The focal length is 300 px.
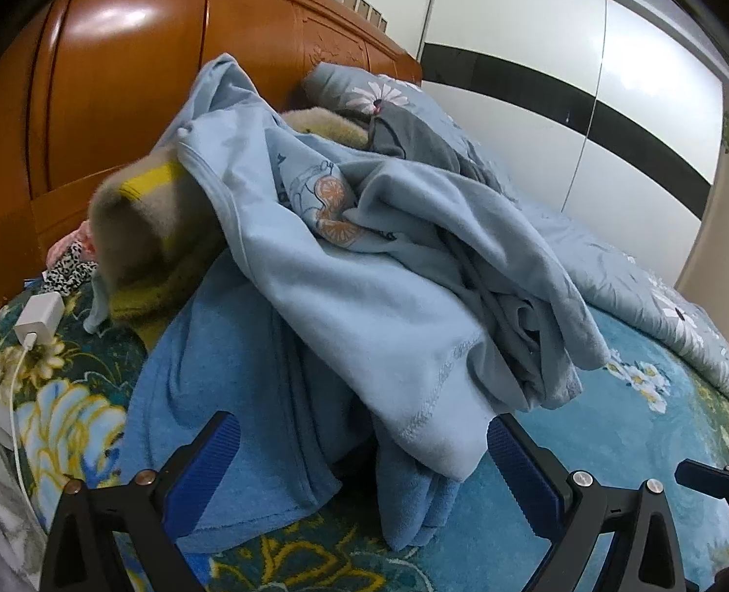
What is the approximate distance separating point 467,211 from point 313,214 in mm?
77

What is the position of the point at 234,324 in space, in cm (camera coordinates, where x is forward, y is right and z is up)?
(13.4, -6.2, -1.3)

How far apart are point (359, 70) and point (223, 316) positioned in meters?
0.619

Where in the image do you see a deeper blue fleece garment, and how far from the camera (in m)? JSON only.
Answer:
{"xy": [239, 387], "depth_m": 0.122}

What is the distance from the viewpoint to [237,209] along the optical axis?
0.429ft

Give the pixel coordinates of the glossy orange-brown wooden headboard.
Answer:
(112, 104)

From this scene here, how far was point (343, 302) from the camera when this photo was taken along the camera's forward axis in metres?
0.119

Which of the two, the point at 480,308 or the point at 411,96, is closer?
the point at 480,308

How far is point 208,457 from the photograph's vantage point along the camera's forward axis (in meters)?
0.074

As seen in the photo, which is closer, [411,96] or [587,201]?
[411,96]

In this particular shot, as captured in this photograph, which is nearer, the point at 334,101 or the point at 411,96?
the point at 334,101

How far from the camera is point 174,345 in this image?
5.36 inches

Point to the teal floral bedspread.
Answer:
[624, 446]

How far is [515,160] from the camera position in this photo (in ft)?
4.608

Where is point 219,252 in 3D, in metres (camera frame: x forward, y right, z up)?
(0.198, -0.104, 0.033)

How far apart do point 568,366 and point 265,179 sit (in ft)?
0.642

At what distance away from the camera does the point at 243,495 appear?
10.2cm

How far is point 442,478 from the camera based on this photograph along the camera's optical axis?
117 millimetres

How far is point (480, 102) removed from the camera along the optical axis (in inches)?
52.79

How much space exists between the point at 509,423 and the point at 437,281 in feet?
0.243
